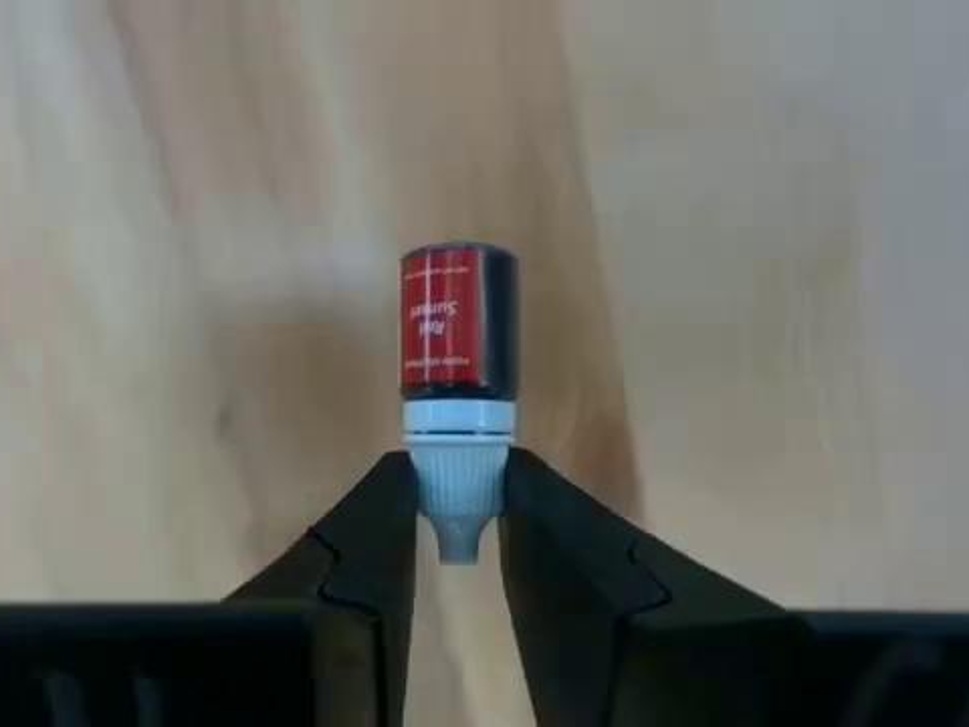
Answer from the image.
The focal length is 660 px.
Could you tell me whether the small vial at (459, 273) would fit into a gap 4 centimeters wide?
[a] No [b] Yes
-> b
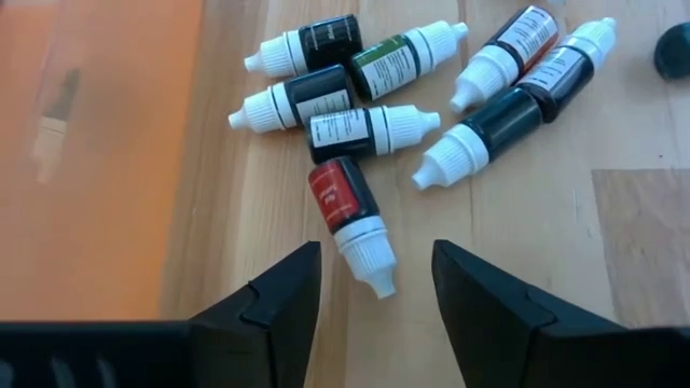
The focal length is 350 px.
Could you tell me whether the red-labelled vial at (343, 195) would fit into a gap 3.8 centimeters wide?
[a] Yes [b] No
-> a
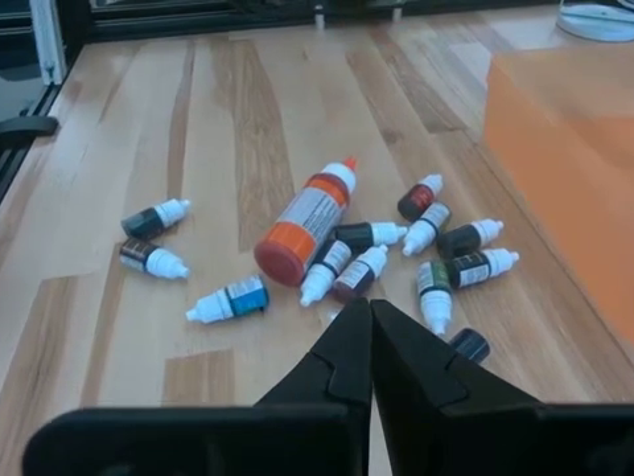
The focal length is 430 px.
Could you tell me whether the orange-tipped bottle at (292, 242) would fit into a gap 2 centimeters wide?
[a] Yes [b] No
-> b
